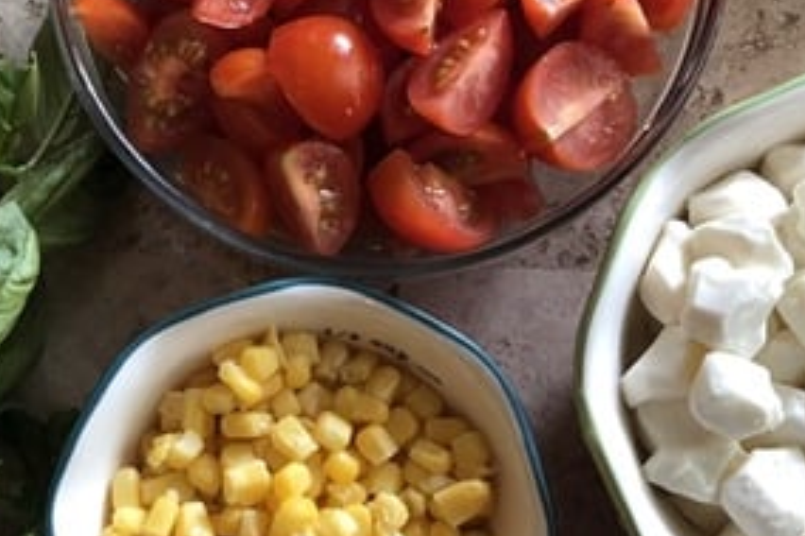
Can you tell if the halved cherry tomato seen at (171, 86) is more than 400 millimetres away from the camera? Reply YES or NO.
YES
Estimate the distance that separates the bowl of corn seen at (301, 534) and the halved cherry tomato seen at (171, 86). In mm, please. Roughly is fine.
~96 millimetres
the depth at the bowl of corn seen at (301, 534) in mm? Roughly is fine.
~577 millimetres
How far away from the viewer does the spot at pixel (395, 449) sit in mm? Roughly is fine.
~593 millimetres
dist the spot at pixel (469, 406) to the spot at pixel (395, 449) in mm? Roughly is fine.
~18 millimetres
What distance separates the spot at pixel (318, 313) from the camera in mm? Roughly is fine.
~586 millimetres
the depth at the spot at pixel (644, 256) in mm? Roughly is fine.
~571 millimetres
